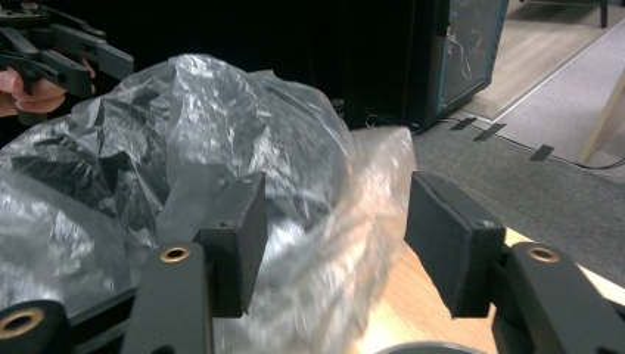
Prompt: Is the separation between point (496,180) and the camera under 3 metres?
Response: Yes.

Prompt: Point (549,74) — depth?
Response: Estimated at 1.95 metres.

Prompt: Looking at this photo, is point (585,55) or point (123,301) farther from where the picture was taken?
Response: Looks like point (585,55).

Prompt: What depth would a depth sensor at the camera report for point (615,195)?
Response: That's 1.22 metres.

